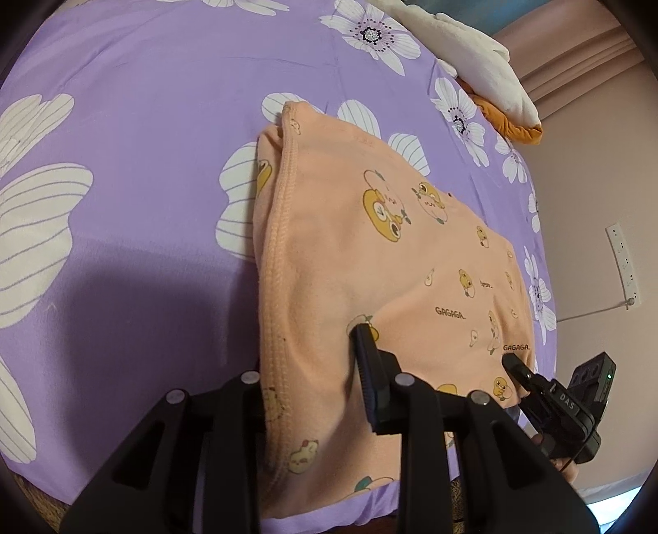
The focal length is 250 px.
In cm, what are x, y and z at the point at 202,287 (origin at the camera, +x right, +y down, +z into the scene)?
(-5.2, 0.8, 9.3)

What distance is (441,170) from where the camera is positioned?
0.920 ft

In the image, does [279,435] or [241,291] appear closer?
[279,435]

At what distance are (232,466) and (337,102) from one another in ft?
0.869

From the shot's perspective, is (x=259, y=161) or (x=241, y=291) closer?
(x=241, y=291)

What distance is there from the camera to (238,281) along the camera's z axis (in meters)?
0.103

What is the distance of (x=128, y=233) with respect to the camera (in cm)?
7.9

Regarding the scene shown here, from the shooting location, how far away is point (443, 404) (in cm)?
7.2

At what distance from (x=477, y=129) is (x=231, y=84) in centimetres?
65.4

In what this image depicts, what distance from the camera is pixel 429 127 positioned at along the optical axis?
0.331 metres

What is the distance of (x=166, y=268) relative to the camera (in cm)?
8.6

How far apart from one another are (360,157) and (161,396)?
177 mm

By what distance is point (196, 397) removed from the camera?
69 millimetres

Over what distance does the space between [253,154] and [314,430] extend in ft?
0.461

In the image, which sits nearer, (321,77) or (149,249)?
(149,249)

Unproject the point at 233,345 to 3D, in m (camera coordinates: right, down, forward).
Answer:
(-0.039, 0.031, 0.093)

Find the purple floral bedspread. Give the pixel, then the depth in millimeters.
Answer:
[144,123], 94 millimeters

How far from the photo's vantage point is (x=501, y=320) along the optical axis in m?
0.215
